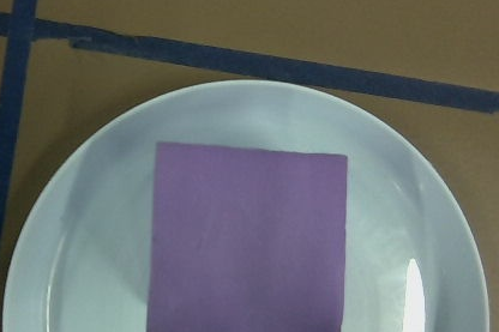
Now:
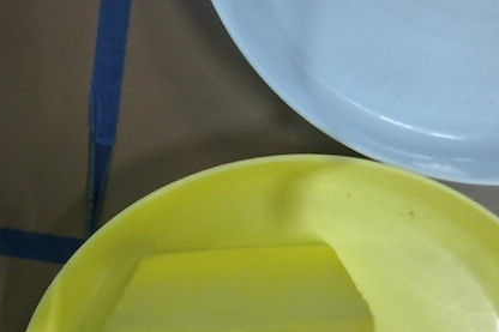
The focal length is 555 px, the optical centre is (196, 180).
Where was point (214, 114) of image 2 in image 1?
out of view
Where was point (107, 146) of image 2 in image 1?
out of view
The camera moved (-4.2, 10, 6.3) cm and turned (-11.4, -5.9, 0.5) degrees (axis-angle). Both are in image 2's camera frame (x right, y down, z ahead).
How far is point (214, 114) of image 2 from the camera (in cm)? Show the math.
Match in image 1: out of view, so can't triangulate
Estimated depth ≈ 18.8 cm
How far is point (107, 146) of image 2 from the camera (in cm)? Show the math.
Match in image 1: out of view, so can't triangulate
Estimated depth ≈ 19.2 cm
